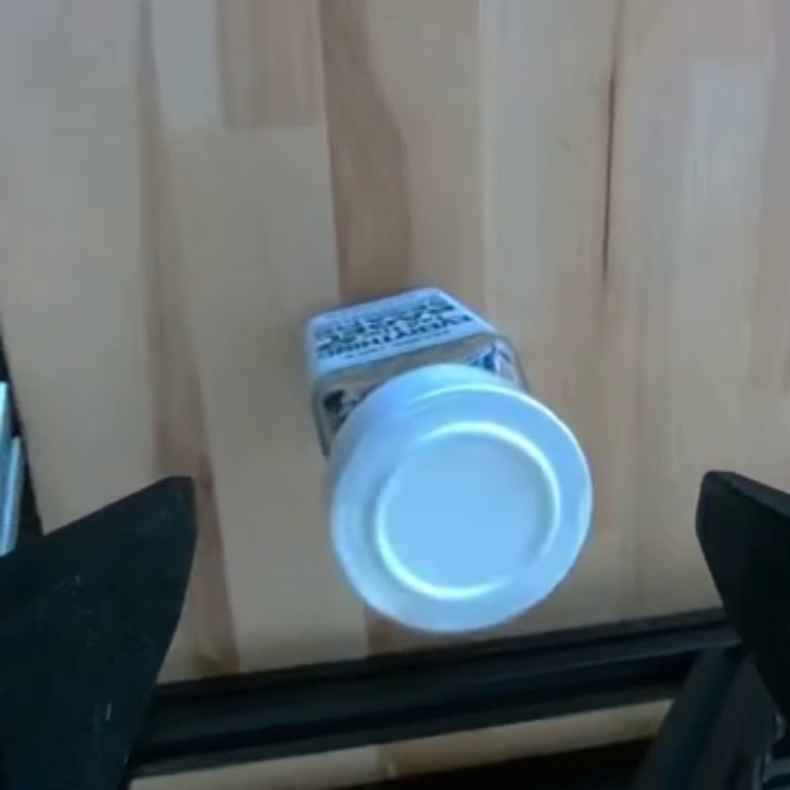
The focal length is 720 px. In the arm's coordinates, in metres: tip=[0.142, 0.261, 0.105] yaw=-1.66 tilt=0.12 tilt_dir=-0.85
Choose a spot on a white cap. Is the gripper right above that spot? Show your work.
White cap: at (455, 503)
Going straight down, the gripper lands at: (461, 500)
Offset right in the image ≈ -0.001 m
Offset up in the image ≈ -0.001 m
Image right, in the arm's axes = (cos(yaw), sin(yaw)) = (cos(-1.66), sin(-1.66)) = (-0.089, -0.996)
Image up, in the arm's axes = (-sin(yaw), cos(yaw)) = (0.996, -0.089)
Move = offset right × image right + offset up × image up = -0.001 × (-0.089, -0.996) + (-0.001) × (0.996, -0.089) = (-0.001, 0.001) m
Goal = tip + move = (0.142, 0.261) + (-0.001, 0.001) = (0.141, 0.262) m
Length of the move = √((-0.001)² + 0.001²) = 0.001 m
Lined up (within 0.02 m)? 0.001 < 0.02, so yes
